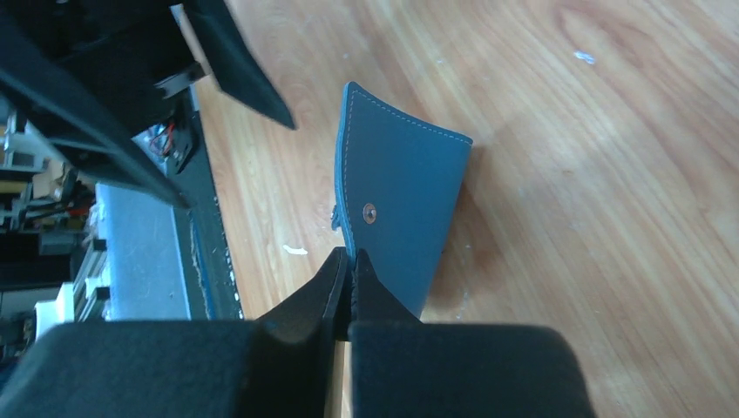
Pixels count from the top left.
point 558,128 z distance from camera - 18 cm
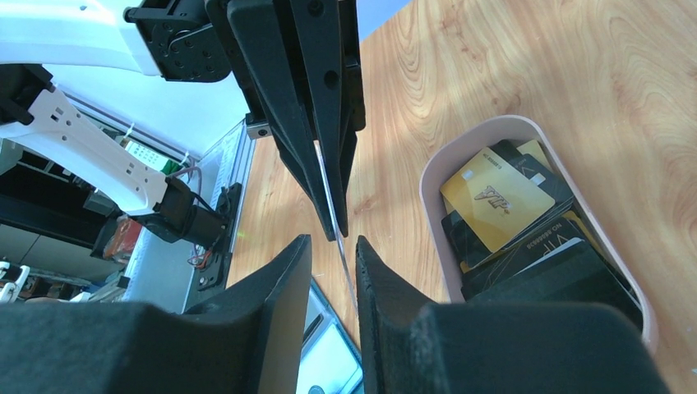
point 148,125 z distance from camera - 85 cm
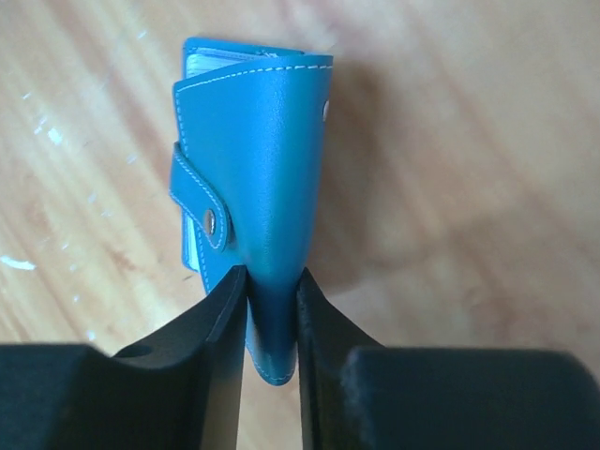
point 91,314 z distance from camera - 25 cm
